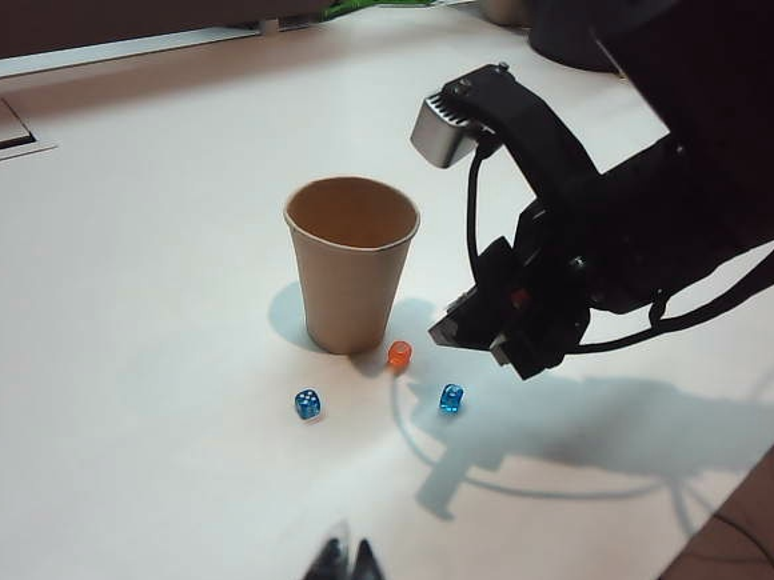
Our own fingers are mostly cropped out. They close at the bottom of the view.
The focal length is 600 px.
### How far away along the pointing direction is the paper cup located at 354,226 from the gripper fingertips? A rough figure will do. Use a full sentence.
Looking down the gripper's axis, the fingertips are behind the paper cup located at 354,226 by 30 centimetres.

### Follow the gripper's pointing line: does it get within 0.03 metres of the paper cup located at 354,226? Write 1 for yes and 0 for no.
0

